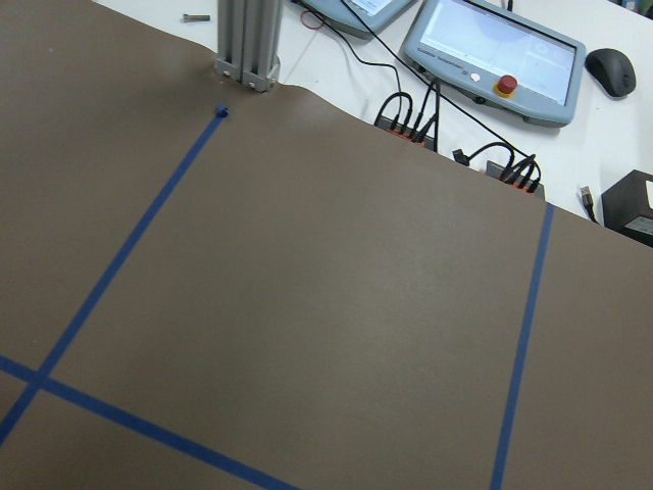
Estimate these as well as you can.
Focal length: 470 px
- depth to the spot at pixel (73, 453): 14.4 inches
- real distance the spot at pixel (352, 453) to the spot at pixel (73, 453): 8.8 inches
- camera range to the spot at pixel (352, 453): 15.9 inches
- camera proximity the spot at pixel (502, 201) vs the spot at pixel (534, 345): The spot at pixel (534, 345)
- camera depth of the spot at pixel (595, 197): 28.9 inches
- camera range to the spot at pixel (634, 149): 31.4 inches
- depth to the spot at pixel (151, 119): 20.4 inches
